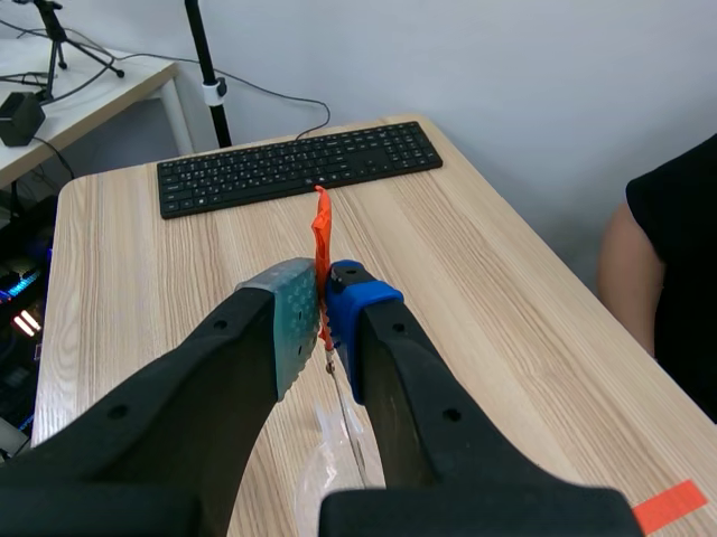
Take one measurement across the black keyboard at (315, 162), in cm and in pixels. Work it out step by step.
Real size ≈ 41.4 cm
Edges: (159, 191), (429, 141)
Size in pixels = sqrt((429 - 159)^2 + (191 - 141)^2) = 275 px
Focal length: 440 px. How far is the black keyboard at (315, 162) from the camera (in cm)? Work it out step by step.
Depth = focal length * real size / size in pixels = 440 * 41.4 / 275 = 66.2 cm
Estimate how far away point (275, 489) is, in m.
0.374
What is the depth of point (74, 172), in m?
1.048
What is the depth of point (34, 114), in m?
0.715
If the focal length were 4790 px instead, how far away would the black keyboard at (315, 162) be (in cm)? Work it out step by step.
Depth = focal length * real size / size in pixels = 4790 * 41.4 / 275 = 721.1 cm
